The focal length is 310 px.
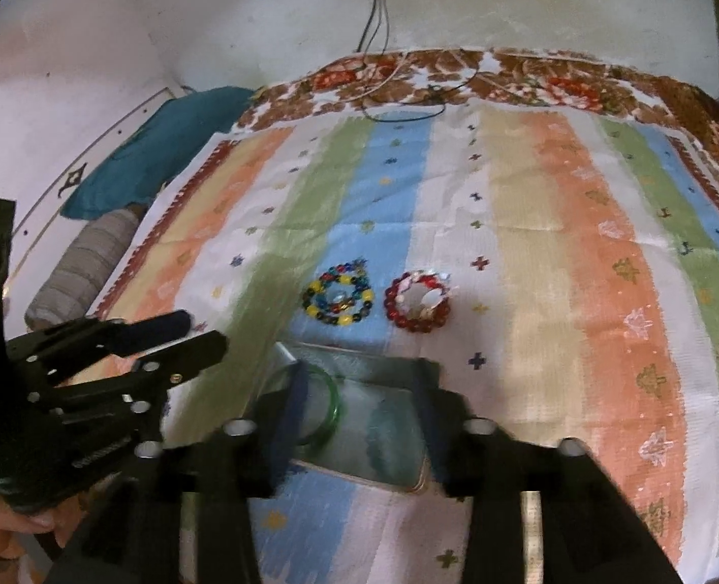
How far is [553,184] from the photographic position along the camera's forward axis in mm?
369

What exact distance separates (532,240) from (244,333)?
1.146ft

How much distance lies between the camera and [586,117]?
1.522 feet

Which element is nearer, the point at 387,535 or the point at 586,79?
the point at 387,535

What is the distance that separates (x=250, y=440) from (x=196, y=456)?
0.016m

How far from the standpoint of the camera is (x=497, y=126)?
488 millimetres

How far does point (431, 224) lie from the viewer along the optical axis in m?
0.372

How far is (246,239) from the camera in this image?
45.1 cm

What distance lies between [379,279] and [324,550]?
0.275 m

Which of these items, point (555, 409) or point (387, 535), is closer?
point (387, 535)

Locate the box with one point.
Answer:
(366, 476)

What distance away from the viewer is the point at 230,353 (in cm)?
32.6

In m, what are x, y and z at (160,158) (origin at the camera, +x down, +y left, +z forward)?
(-0.357, 0.534, 0.657)

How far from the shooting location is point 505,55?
599 millimetres

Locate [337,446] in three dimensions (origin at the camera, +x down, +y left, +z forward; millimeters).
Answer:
(130, 19, 241)

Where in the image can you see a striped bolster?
(81, 272)

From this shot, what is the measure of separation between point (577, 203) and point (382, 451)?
15.27 inches

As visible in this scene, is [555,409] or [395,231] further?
[395,231]

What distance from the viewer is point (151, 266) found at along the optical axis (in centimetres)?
49.4

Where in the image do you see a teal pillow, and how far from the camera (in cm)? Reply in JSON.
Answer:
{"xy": [152, 155], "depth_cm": 65.0}
